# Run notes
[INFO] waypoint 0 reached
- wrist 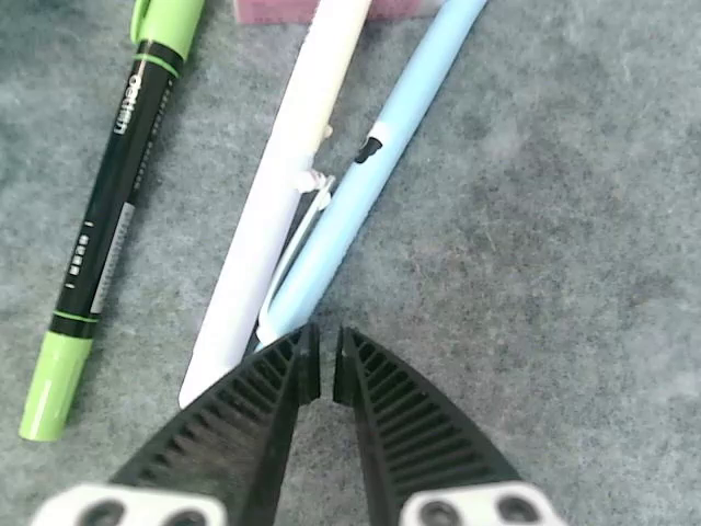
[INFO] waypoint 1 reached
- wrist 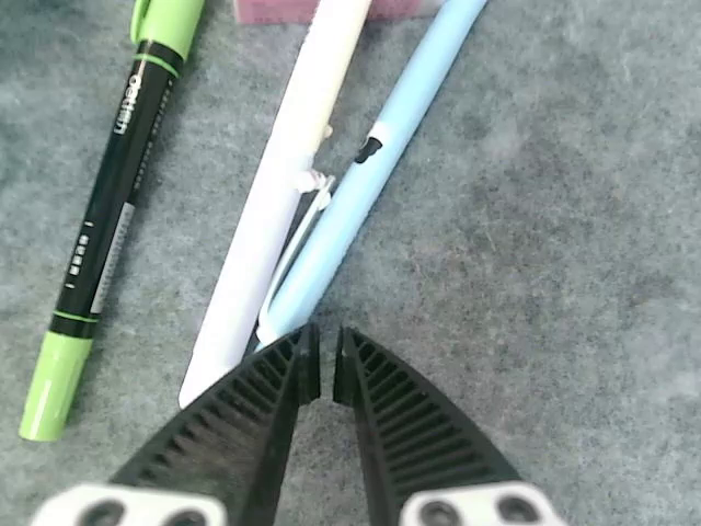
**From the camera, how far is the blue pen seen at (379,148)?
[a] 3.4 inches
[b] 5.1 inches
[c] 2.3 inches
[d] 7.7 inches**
b

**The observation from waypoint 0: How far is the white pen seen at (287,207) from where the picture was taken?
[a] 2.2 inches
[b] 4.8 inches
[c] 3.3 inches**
b

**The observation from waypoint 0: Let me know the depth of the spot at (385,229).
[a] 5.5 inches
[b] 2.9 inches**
a

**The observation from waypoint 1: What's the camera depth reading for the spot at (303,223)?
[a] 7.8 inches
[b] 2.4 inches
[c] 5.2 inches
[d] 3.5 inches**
c

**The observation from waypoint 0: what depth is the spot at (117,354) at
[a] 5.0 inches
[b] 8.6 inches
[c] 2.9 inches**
a

